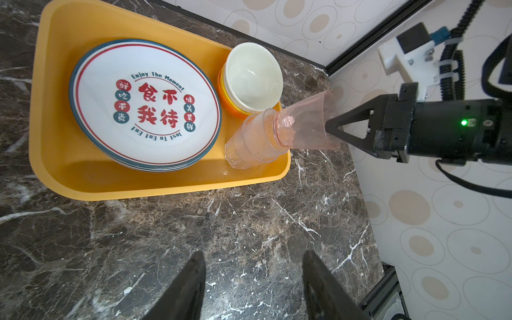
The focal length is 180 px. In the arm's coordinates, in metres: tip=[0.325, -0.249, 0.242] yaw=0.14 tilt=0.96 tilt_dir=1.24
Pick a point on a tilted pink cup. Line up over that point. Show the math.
Tilted pink cup: pixel (304, 122)
Spot straight below the gripper: (169, 242)
Gap right in the image ≈ 0.117 m
Gap up in the image ≈ 0.144 m
Image right, in the arm's axes = (cos(yaw), sin(yaw)) = (cos(0.14), sin(0.14)) = (0.990, 0.140)
Image up, in the arm's axes = (-sin(yaw), cos(yaw)) = (-0.140, 0.990)
Move = gap right * image right + gap up * image up = 0.117 * (0.990, 0.140) + 0.144 * (-0.140, 0.990) = (0.096, 0.159) m
New position = tip + move = (0.325, -0.249) + (0.096, 0.159) = (0.421, -0.090) m
Length of the move = sqrt(0.096^2 + 0.159^2) = 0.186 m
Lined up before the move (within 0.02 m)? 0.186 >= 0.02, so no
